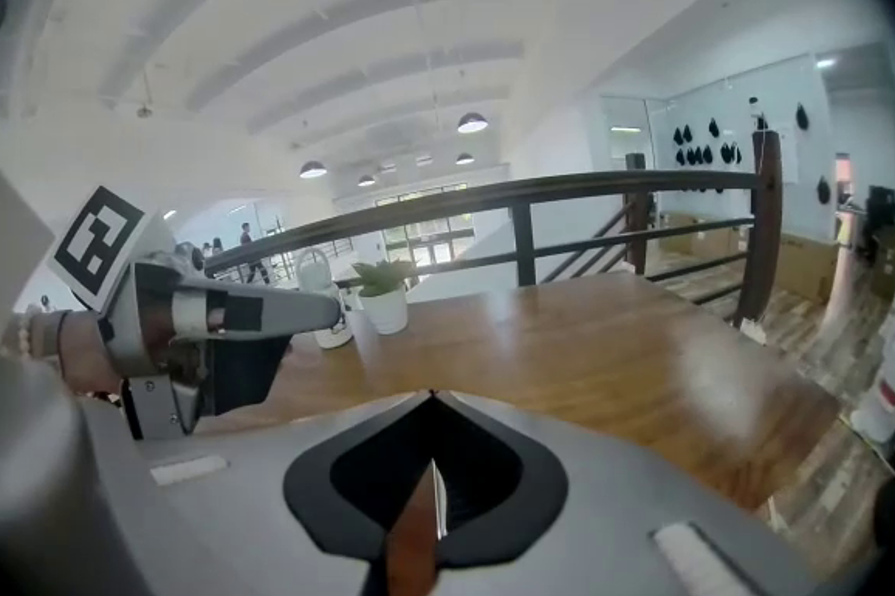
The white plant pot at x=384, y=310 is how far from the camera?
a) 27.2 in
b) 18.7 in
b
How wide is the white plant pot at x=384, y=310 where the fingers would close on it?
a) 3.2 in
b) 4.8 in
a
